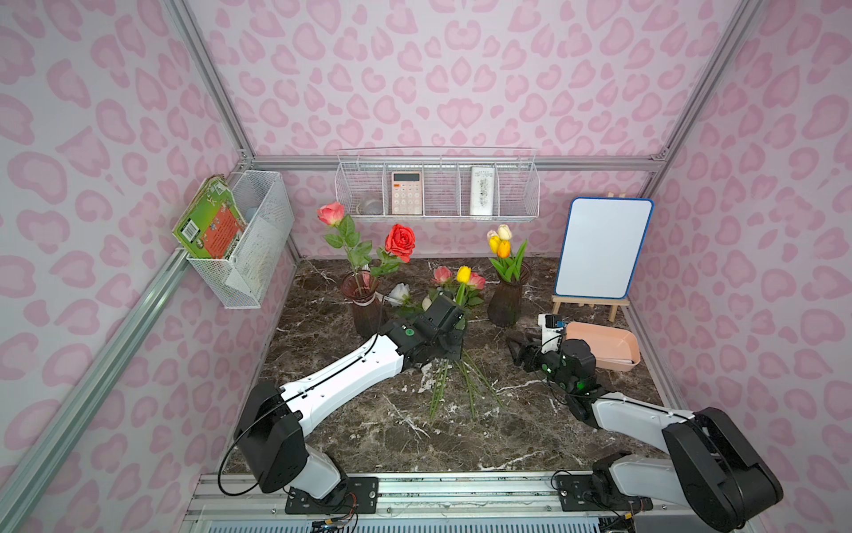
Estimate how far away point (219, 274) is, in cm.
77.2
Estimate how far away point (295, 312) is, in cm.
108.6
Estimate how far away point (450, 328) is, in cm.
62.5
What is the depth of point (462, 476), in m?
0.780
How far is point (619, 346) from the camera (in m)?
0.970
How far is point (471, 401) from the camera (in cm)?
88.1
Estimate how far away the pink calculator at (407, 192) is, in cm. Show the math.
Actual span: about 12.7 cm
Endpoints: (407, 170), (407, 215)
Apparent span = 215 - 170 = 45 px
Focal length: about 330 px
Depth = focal length * actual span / apparent span = 330 * 12.7 / 45 = 93.1 cm
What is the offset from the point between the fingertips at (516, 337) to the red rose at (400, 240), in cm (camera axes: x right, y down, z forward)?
-29.2, -23.9, -14.3
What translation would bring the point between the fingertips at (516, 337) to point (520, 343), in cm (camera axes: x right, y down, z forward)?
-1.0, -0.1, -8.3
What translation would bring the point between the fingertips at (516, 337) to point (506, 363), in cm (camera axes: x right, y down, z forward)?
-1.0, 8.8, 7.6
